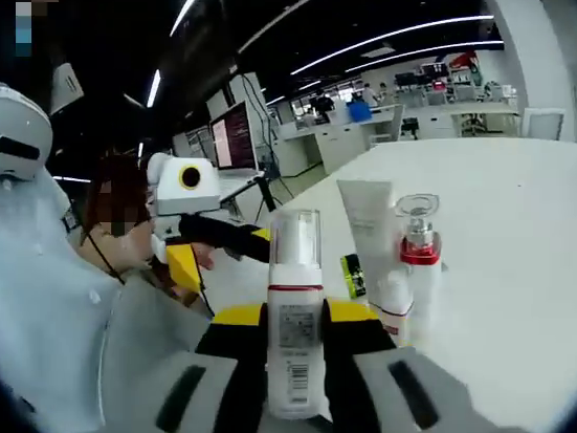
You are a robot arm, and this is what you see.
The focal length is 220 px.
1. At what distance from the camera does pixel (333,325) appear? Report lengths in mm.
Approximately 86 millimetres.
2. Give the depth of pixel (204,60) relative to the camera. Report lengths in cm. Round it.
Approximately 49 centimetres.
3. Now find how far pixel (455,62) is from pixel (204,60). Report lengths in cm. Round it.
Approximately 592 centimetres.
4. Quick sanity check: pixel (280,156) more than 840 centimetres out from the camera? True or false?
False.
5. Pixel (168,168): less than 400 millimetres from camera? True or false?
True.
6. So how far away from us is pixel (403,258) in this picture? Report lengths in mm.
Approximately 171 millimetres.
